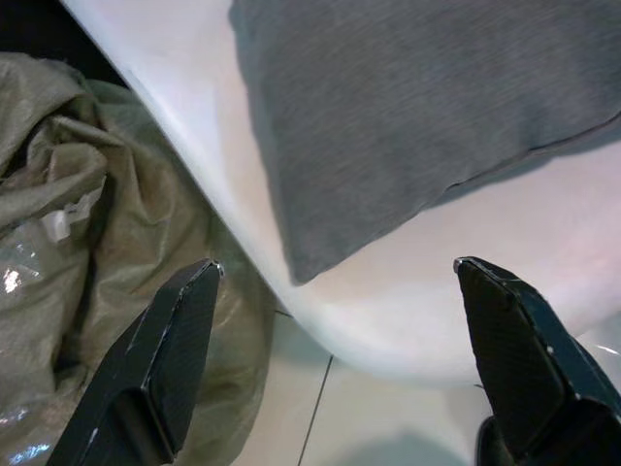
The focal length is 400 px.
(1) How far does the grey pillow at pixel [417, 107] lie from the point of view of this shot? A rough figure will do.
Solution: 8 inches.
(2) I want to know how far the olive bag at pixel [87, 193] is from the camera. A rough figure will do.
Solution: 14 inches.
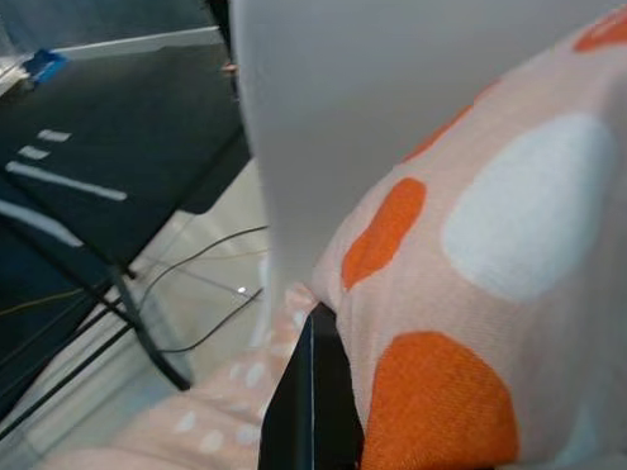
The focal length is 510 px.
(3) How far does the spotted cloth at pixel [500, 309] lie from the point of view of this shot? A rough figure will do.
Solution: 2 inches.
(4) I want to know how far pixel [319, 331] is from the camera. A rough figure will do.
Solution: 3 inches.
